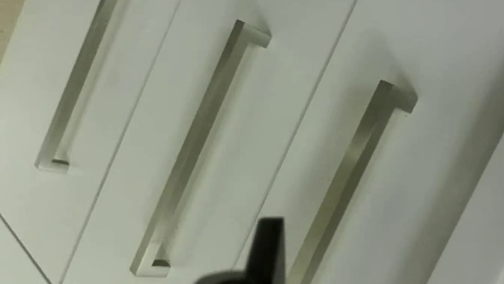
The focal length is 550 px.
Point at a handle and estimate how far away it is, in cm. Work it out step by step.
Location: (152, 263)
Edges: (145, 275), (253, 28)
Apparent span = sqrt((253 - 145)**2 + (275 - 28)**2) = 270 px
Real span ~ 23.4 cm
Depth = focal length * real span / apparent span = 550 * 23.4 / 270 = 47.7 cm
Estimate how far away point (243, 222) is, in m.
0.45
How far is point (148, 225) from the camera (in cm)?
47.8
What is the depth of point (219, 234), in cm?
46.7
